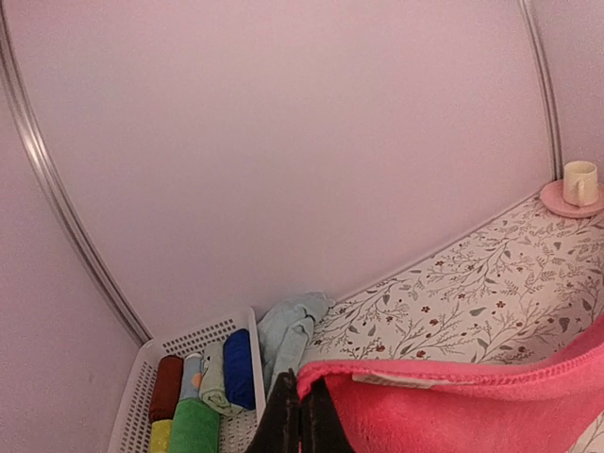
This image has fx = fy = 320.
The depth gap between the spot at pixel (241, 377) and the farther spot at pixel (117, 217) is 7.6 cm.
Measured from the camera, the spot at pixel (553, 247) is 52.8 cm away.
Relative to the spot at pixel (102, 148), the spot at pixel (310, 302) is further back by 11.1 cm.
From the spot at pixel (241, 377) to the spot at pixel (102, 148) it is 46.7 cm.
The z-distance from the camera to the spot at pixel (218, 106) is 53.2 cm.
Measured from the camera, the spot at pixel (293, 380) is 8.5 cm away.
The direct distance between the spot at pixel (117, 217) and the spot at pixel (310, 302) works out to 40.9 cm.
